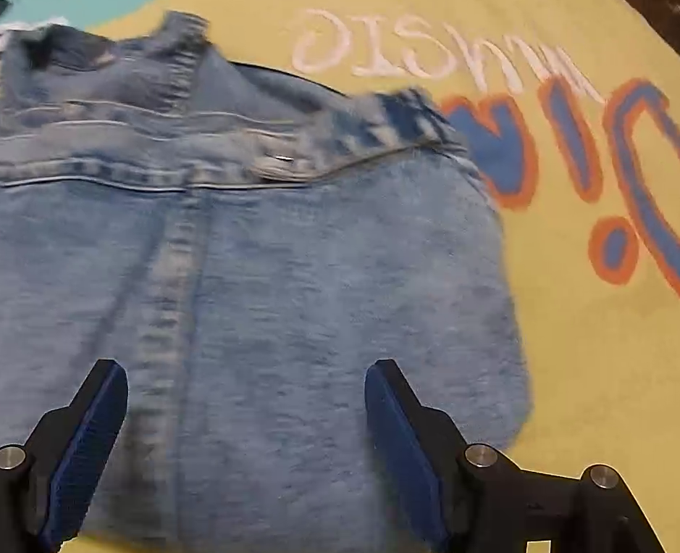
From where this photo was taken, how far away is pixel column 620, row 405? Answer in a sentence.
The camera sees pixel column 620, row 405 at a depth of 17.3 cm.
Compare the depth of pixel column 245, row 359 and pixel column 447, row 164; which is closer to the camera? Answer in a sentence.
Between pixel column 447, row 164 and pixel column 245, row 359, the nearer to the camera turns out to be pixel column 245, row 359.
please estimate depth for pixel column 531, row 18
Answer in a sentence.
The z-distance from the camera to pixel column 531, row 18 is 38.9 cm.
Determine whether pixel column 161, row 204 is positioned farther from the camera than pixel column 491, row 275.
yes
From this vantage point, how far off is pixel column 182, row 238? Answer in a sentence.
The distance from the camera to pixel column 182, row 238 is 18.0 cm.
